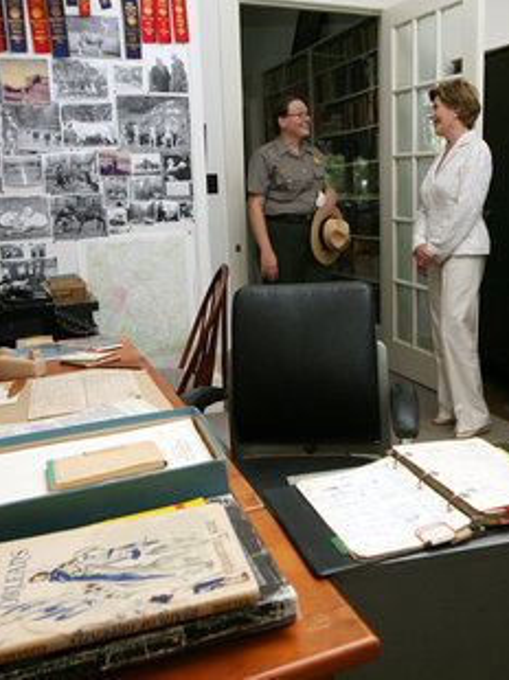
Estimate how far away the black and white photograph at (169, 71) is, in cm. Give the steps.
Edge pixels: (167, 49), (167, 93)
Actual size ~ 21.2 cm
Size in the image = 93 - 49 = 44 px
Focal length ~ 670 px
Depth = focal length * actual size / size in the image = 670 * 21.2 / 44 = 322.8 cm
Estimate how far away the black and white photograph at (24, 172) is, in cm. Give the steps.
Edge pixels: (2, 172), (42, 172)
Actual size ~ 18.2 cm
Size in the image = 42 - 2 = 40 px
Depth = focal length * actual size / size in the image = 670 * 18.2 / 40 = 304.9 cm
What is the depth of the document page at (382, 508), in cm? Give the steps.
Edge pixels: (293, 479), (472, 534)
Actual size ~ 30.2 cm
Size in the image = sqrt((472 - 293)**2 + (534 - 479)**2) = 187 px
Depth = focal length * actual size / size in the image = 670 * 30.2 / 187 = 108.2 cm
